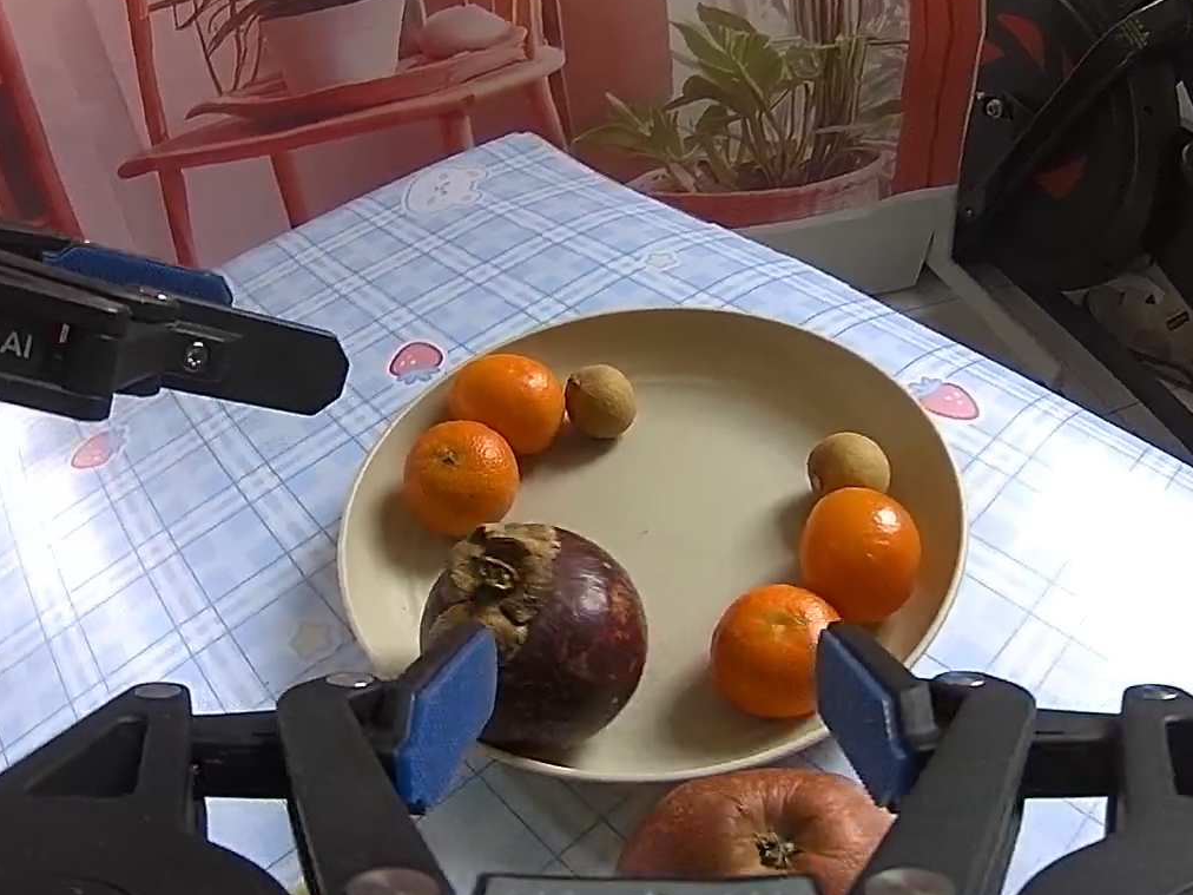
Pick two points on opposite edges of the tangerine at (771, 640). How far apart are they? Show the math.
Actual size ~ 3.6 cm
Endpoints: (754, 716), (785, 583)
Size in the image = sqrt((785 - 754)**2 + (716 - 583)**2) = 137 px
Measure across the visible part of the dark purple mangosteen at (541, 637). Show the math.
Actual size ~ 5.6 cm
Endpoints: (473, 532), (602, 729)
Size in the image = sqrt((602 - 473)**2 + (729 - 532)**2) = 235 px
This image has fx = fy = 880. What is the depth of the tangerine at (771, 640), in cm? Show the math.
Distance = focal length * actual size / size in the image = 880 * 3.6 / 137 = 23.1 cm
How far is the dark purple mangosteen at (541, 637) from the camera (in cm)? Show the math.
Distance = focal length * actual size / size in the image = 880 * 5.6 / 235 = 21.0 cm
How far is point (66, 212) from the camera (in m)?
0.736
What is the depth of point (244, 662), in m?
0.257
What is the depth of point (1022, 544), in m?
0.272
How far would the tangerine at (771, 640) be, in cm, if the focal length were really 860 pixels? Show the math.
Distance = focal length * actual size / size in the image = 860 * 3.6 / 137 = 22.6 cm
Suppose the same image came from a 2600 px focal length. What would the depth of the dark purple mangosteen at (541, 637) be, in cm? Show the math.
Distance = focal length * actual size / size in the image = 2600 * 5.6 / 235 = 62.0 cm
